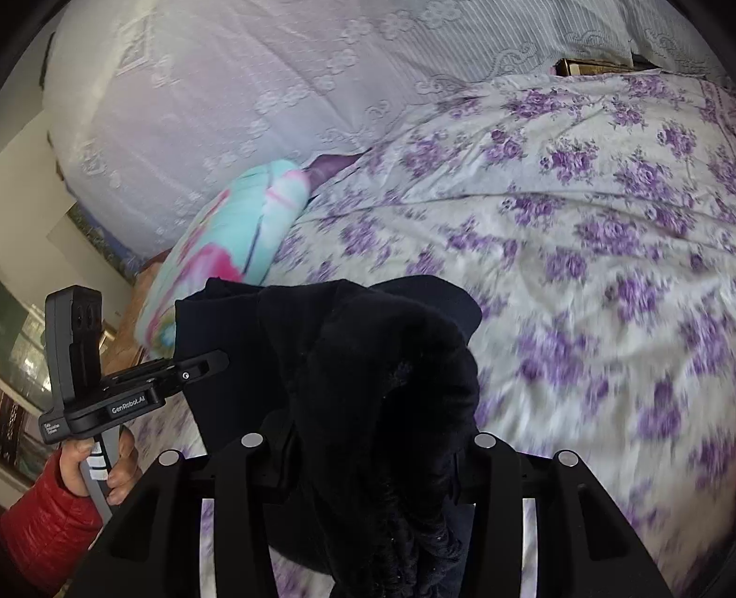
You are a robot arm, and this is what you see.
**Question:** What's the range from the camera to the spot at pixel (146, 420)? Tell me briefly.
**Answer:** The z-distance from the camera to the spot at pixel (146, 420) is 422 mm.

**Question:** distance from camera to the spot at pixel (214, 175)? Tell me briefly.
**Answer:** The z-distance from the camera to the spot at pixel (214, 175) is 537 mm.

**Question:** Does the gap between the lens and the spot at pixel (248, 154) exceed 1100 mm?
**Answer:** Nope.

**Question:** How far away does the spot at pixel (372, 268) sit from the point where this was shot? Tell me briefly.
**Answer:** The spot at pixel (372, 268) has a depth from the camera of 340 mm.

